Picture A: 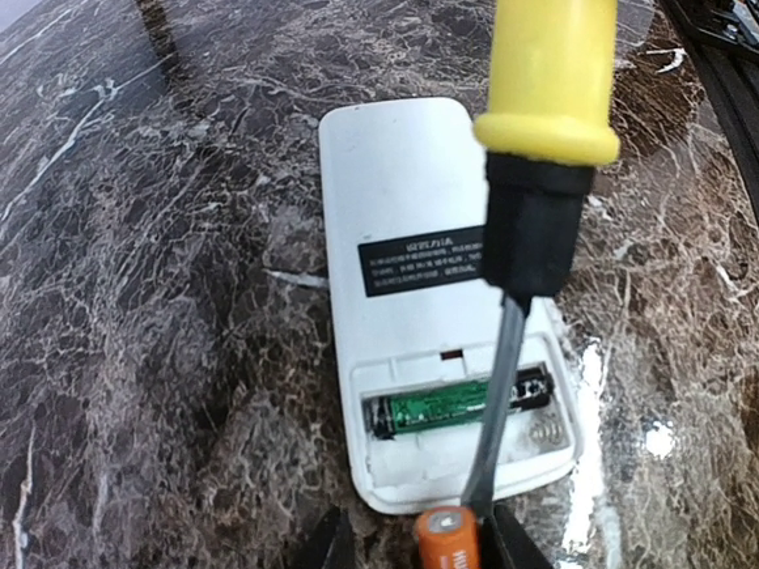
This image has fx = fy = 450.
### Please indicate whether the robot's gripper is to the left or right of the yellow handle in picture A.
Left.

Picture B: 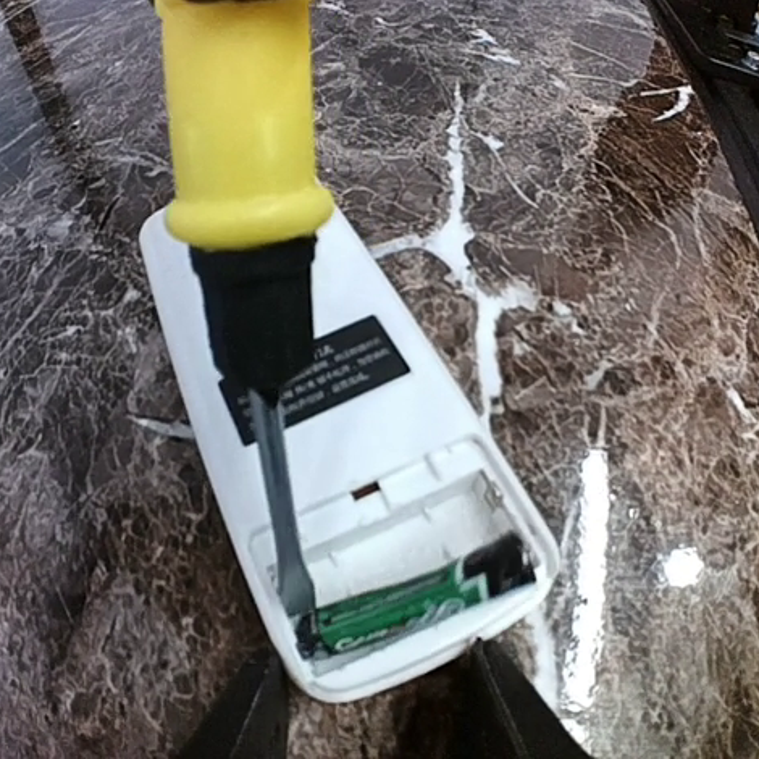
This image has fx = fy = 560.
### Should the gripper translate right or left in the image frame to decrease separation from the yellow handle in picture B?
Left.

